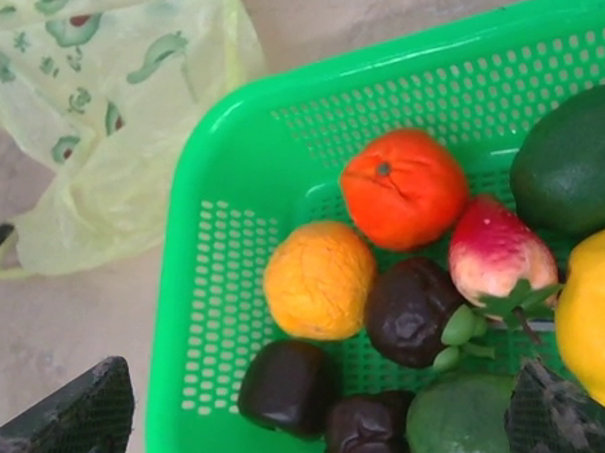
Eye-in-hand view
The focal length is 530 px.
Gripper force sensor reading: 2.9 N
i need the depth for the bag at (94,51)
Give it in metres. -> 0.419 metres
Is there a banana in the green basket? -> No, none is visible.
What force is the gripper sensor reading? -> 2.9 N
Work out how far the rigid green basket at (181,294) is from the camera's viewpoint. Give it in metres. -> 0.322 metres
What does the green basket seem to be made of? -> Plastic
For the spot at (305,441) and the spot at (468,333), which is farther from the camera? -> the spot at (305,441)
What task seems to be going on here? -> Possibly sorting or picking fruit
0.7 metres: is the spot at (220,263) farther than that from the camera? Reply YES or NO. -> NO
